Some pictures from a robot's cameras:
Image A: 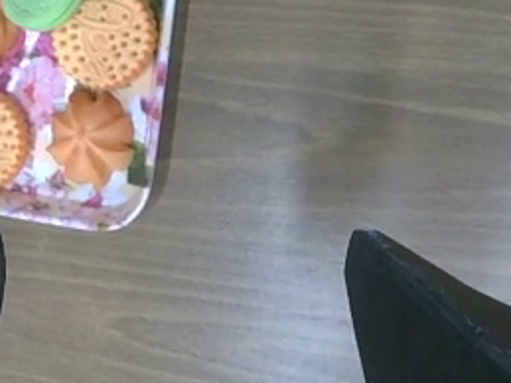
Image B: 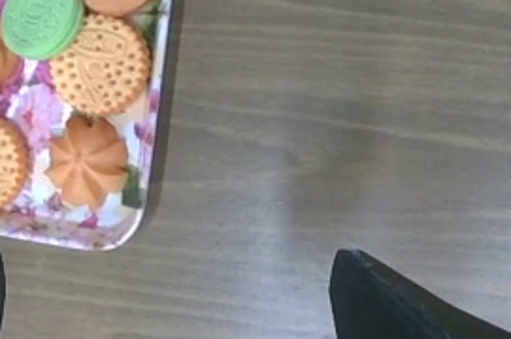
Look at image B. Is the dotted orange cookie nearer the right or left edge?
Left
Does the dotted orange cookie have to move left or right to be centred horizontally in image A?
Right
